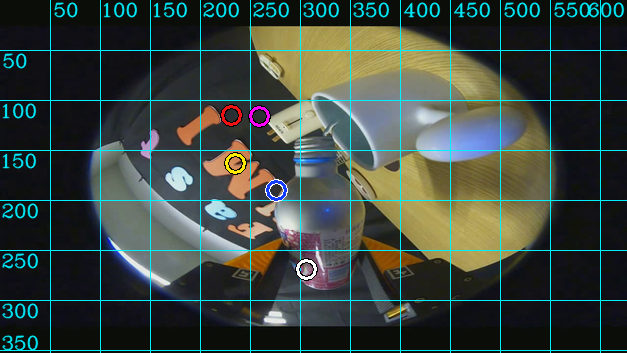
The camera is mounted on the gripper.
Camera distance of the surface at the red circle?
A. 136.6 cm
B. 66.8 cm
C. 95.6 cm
B.
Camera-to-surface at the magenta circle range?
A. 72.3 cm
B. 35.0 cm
A.
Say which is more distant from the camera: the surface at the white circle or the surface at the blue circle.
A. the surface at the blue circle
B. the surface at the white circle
A.
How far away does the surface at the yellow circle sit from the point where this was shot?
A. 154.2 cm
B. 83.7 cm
B.
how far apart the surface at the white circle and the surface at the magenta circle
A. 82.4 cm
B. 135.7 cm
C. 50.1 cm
A.
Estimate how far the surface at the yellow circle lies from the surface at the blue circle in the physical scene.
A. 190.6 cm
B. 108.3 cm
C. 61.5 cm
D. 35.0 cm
D.
